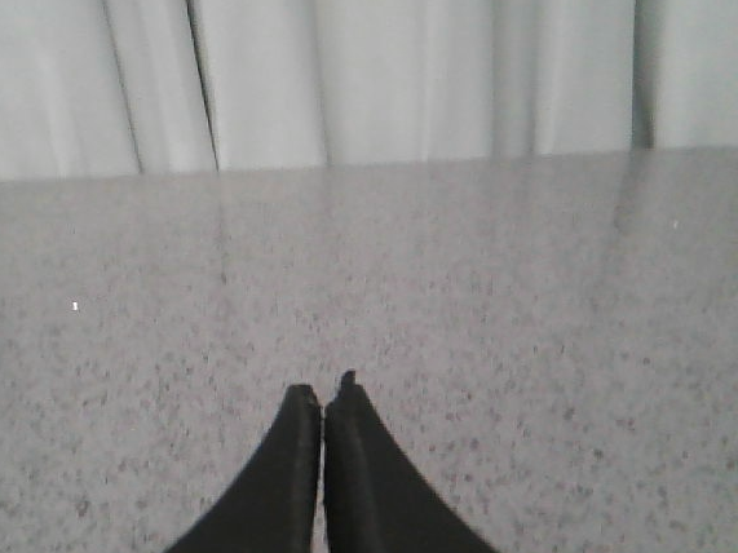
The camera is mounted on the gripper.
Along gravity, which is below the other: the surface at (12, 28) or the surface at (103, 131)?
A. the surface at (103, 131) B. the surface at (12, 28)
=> A. the surface at (103, 131)
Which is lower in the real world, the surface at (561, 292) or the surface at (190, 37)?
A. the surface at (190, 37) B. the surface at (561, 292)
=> B. the surface at (561, 292)
